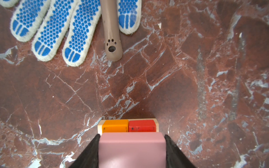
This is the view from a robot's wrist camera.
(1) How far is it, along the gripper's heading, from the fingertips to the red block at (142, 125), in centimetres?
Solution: Approx. 1.2 cm.
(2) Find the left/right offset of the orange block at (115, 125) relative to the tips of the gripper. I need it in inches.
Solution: 0.6 in left.
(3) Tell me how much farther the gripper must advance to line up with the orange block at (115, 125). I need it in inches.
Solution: Approx. 0.5 in.
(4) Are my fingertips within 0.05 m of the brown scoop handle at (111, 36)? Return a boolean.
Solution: False
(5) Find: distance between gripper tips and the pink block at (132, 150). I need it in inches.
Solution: Approx. 0.4 in.
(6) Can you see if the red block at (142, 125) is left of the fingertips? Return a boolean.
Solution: False
